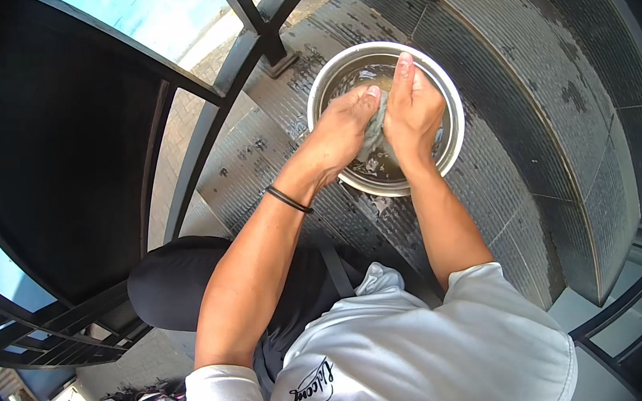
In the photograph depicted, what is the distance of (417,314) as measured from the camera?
9.11 inches

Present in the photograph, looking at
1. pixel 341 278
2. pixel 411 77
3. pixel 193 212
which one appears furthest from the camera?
pixel 193 212

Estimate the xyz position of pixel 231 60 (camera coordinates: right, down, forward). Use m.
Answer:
(-0.136, -0.213, 0.312)

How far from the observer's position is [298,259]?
1.374 ft

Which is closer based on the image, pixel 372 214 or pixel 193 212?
pixel 372 214

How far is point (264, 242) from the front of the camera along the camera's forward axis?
0.764ft

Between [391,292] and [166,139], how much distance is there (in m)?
2.817

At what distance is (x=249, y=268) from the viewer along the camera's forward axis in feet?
0.739

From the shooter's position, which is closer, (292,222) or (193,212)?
(292,222)

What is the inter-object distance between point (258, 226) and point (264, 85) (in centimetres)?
28.9

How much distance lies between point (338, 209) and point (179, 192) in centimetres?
38.9

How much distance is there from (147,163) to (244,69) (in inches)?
8.39

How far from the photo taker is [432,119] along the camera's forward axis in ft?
0.768

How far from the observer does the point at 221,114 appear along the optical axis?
0.386 meters

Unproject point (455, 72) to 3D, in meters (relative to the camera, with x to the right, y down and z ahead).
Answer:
(0.238, -0.225, 0.344)

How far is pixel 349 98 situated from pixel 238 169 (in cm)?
41.6

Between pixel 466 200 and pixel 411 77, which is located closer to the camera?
pixel 411 77

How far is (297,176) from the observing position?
23.8 centimetres

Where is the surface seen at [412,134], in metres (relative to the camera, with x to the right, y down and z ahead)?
(0.100, -0.072, 0.247)

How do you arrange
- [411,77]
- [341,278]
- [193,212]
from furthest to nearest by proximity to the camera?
[193,212]
[341,278]
[411,77]

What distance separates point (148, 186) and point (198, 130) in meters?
0.138

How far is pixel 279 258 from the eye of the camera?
24.5 cm

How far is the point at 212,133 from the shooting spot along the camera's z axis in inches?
16.29
